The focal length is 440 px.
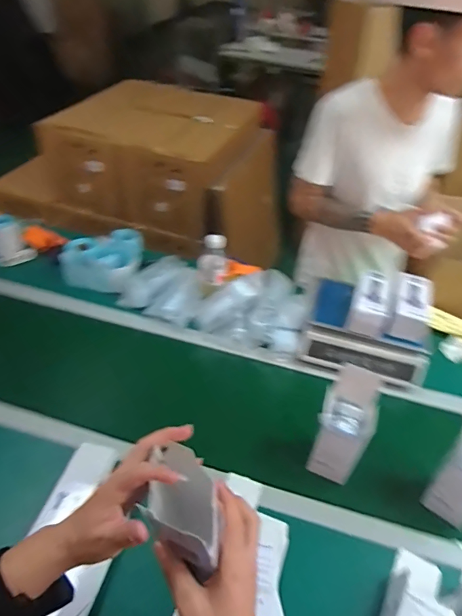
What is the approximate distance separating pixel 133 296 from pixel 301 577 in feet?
2.53

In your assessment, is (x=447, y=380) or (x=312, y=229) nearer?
(x=447, y=380)

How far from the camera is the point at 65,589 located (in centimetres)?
48.0

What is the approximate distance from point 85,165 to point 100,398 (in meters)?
1.15

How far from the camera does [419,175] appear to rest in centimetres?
114.2

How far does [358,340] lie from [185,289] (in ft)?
1.52

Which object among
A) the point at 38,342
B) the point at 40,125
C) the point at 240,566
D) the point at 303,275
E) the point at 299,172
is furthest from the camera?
the point at 40,125

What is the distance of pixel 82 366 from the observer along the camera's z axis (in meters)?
1.23

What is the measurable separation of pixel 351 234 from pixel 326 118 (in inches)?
14.45

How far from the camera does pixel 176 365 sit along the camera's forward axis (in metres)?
1.28

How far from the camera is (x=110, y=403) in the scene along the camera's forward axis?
1263 millimetres

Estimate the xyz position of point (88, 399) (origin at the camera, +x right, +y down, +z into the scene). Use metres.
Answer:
(-0.409, 0.261, 1.248)

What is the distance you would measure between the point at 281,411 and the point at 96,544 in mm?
881

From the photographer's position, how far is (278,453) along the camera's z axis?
1225mm

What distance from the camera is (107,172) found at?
77.92 inches

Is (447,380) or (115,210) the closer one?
(447,380)

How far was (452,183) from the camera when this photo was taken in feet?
6.62

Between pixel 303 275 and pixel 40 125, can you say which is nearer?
pixel 303 275

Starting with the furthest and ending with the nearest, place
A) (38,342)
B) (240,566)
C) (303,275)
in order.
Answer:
(303,275)
(38,342)
(240,566)

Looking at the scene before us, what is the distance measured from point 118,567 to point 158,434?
0.37m

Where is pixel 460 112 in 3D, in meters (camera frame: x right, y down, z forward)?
(0.549, -0.467, 1.041)

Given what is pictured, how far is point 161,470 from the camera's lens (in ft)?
1.41

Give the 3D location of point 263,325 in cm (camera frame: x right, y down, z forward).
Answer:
(8.1, 4.2, 107.1)
